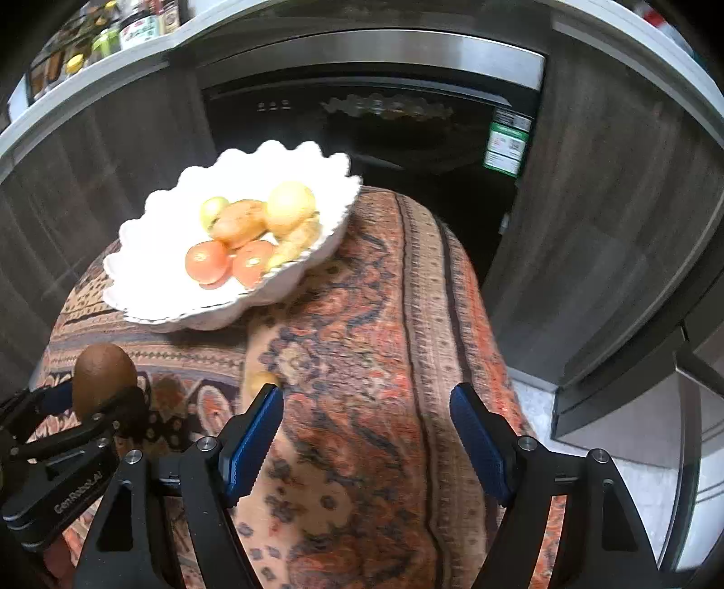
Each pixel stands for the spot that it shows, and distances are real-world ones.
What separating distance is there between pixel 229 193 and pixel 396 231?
0.755 feet

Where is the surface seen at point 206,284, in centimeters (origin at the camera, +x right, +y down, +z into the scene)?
(-15.2, -2.6, 23.5)

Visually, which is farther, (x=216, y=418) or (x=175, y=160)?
(x=175, y=160)

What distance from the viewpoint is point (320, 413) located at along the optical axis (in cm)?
18.2

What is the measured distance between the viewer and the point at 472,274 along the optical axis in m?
0.263

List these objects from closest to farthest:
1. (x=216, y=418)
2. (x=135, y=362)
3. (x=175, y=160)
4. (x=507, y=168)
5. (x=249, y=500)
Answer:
(x=249, y=500) < (x=216, y=418) < (x=135, y=362) < (x=507, y=168) < (x=175, y=160)

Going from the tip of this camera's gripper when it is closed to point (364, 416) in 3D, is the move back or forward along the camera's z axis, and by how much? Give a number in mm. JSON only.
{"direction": "forward", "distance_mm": 51}

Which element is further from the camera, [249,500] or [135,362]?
[135,362]

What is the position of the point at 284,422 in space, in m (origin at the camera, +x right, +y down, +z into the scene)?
(-0.056, 0.078, 0.179)

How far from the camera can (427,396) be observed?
187mm

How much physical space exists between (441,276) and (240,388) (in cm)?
20.0

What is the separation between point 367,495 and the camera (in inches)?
5.78

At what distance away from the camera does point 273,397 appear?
0.345ft

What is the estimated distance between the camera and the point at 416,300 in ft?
0.778

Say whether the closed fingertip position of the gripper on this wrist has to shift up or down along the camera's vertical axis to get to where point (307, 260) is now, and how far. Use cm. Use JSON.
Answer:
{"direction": "up", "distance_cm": 7.4}

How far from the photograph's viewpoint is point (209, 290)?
0.247 meters

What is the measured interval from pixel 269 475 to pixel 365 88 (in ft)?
1.428

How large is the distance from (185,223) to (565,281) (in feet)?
1.868

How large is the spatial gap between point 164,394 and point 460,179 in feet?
1.406

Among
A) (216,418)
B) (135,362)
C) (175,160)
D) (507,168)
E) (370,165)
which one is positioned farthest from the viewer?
(175,160)

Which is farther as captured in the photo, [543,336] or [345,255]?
[543,336]

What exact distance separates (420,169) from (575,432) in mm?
648

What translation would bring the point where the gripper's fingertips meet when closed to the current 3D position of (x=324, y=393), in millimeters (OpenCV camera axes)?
(-30, 21, 62)

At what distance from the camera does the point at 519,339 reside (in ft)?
1.724

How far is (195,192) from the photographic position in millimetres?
302

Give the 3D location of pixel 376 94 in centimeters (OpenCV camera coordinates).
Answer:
(1.5, -28.9, 29.0)

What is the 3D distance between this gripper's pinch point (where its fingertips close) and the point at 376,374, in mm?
69
